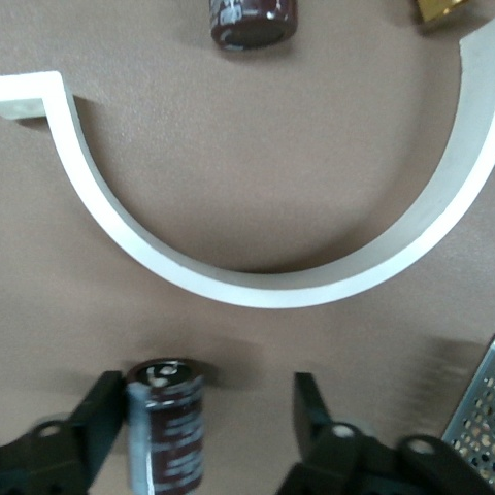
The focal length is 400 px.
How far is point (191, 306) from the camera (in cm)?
16.4
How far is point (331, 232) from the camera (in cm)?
16.4
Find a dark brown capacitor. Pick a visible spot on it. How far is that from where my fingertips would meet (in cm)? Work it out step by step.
Where the fingertips would meet: at (207, 403), depth ≈ 16.4 cm
Dark brown capacitor: at (165, 423), depth ≈ 13.9 cm
Forward = object depth - fingertip depth = 13.9 - 16.4 = -2.5 cm
Right of the fingertips ≈ -1.3 cm
Down from the fingertips ≈ -0.2 cm
Distance = sqrt(forward^2 + right^2 + down^2) = sqrt((-2.5)^2 + (-1.3)^2 + (-0.2)^2) = 2.8 cm
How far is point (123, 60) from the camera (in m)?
0.147
